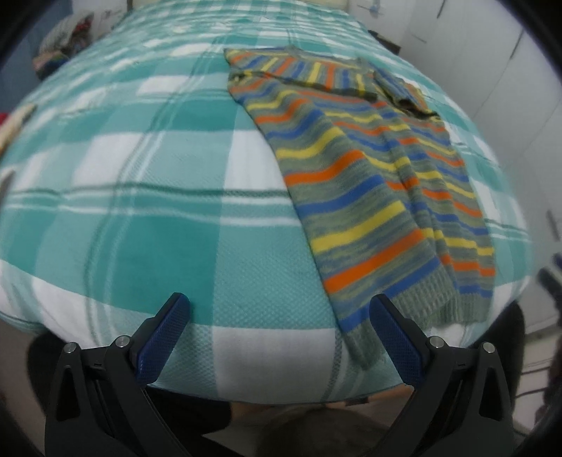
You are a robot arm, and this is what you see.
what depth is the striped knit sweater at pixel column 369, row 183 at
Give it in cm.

14.9 centimeters

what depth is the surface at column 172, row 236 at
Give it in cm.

13.4 centimeters

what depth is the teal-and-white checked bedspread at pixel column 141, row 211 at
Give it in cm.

13.8 centimeters

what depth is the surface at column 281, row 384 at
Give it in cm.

11.5 centimeters

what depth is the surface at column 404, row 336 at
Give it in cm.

7.1 centimeters

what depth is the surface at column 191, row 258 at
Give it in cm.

13.0 centimeters

